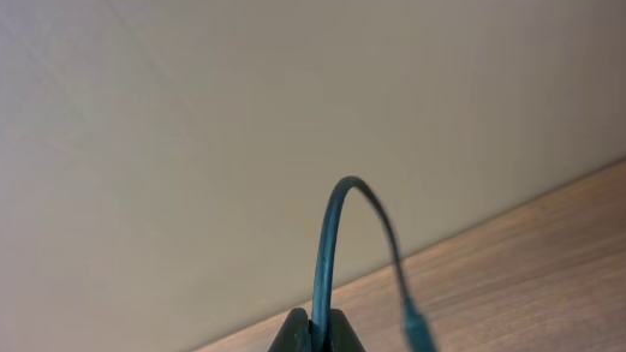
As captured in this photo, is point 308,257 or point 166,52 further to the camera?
point 308,257

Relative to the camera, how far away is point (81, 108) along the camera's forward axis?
0.409m

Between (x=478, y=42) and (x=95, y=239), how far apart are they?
0.527 metres

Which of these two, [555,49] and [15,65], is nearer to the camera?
[15,65]

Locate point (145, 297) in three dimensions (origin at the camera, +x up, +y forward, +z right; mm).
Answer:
(-182, 581, -250)

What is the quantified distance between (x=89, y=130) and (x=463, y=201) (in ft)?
1.610

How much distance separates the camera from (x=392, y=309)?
1.811 feet

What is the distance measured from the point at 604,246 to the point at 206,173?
50.7cm

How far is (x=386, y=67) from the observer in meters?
0.434

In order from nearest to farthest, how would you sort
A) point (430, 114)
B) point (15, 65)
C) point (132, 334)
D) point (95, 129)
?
1. point (15, 65)
2. point (95, 129)
3. point (430, 114)
4. point (132, 334)

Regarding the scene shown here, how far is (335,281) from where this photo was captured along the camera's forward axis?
0.623 m

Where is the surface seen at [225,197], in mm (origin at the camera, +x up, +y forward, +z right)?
(-28, 501, -112)

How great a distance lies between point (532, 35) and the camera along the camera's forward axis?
435 mm

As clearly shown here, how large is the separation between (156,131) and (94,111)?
0.064m

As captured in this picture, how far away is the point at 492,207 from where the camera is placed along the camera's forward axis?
580 mm

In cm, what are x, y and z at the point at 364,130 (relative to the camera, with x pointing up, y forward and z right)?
(5.5, 47.6, 6.3)

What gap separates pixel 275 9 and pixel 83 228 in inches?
14.22

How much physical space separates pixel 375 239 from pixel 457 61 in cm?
27.6

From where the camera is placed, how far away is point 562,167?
55.5cm

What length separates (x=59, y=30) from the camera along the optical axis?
365 mm

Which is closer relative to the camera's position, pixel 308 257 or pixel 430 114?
pixel 430 114

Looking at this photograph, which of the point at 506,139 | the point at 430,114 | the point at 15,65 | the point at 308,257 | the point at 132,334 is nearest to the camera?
the point at 15,65

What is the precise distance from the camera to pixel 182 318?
621 mm
